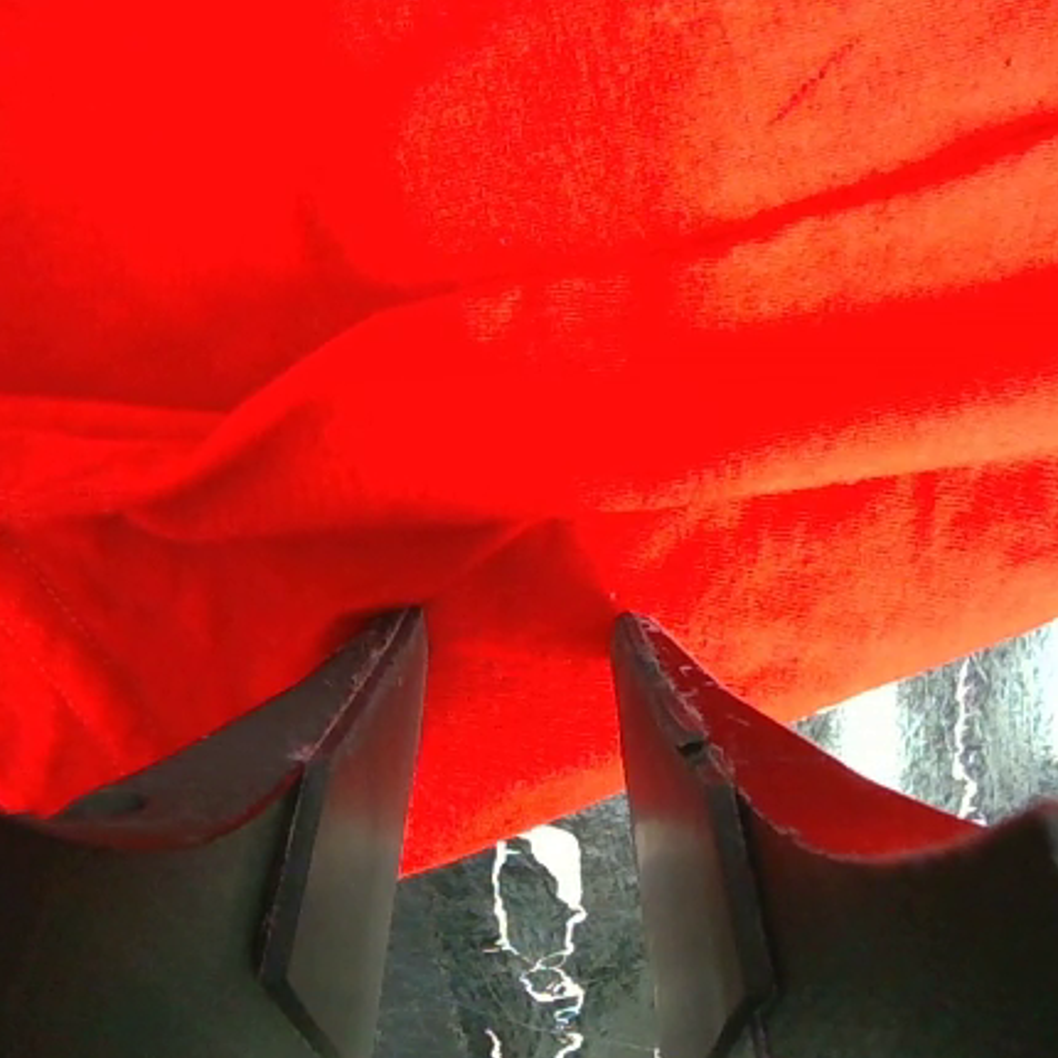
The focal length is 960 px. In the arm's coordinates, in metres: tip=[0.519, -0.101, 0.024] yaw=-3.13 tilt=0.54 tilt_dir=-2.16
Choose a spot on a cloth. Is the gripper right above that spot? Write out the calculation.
Cloth: pixel (803, 289)
Where the gripper would land: (495, 605)
Gap right in the picture ≈ 0.048 m
Gap up in the picture ≈ 0.049 m
Picture right, in the arm's axes = (cos(yaw), sin(yaw)) = (cos(-3.13), sin(-3.13)) = (-1.000, -0.012)
Picture up, in the arm's axes = (-sin(yaw), cos(yaw)) = (0.012, -1.000)
Move = gap right × picture right + gap up × picture up = 0.048 × (-1.000, -0.012) + 0.049 × (0.012, -1.000) = (-0.047, -0.050) m
New position = tip + move = (0.519, -0.101) + (-0.047, -0.050) = (0.472, -0.151) m
Length of the move = √((-0.047)² + (-0.050)²) = 0.069 m
Lined up (within 0.02 m)? 0.069 ≥ 0.02, so no
